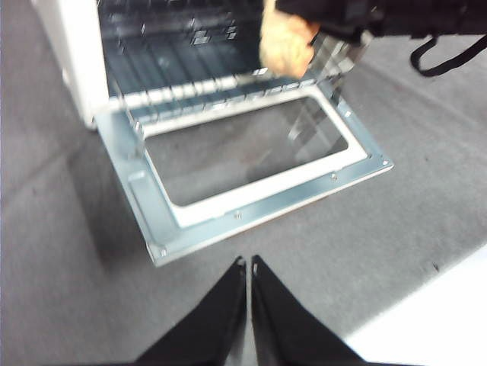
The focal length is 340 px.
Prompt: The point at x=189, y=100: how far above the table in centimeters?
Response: About 4.4 cm

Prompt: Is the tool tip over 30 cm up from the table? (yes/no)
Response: No

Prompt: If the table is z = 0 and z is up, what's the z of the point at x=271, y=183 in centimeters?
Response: About 4.6 cm

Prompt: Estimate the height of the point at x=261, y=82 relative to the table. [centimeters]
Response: About 4.2 cm

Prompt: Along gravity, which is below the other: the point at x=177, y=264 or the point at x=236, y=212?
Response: The point at x=177, y=264

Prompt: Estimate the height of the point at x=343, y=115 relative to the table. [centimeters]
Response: About 3.5 cm

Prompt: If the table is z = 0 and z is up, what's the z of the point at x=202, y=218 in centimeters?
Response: About 4.7 cm

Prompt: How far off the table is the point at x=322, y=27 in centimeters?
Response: About 16.8 cm

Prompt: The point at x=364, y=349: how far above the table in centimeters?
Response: About 0.0 cm

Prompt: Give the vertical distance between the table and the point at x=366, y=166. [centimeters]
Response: About 4.6 cm

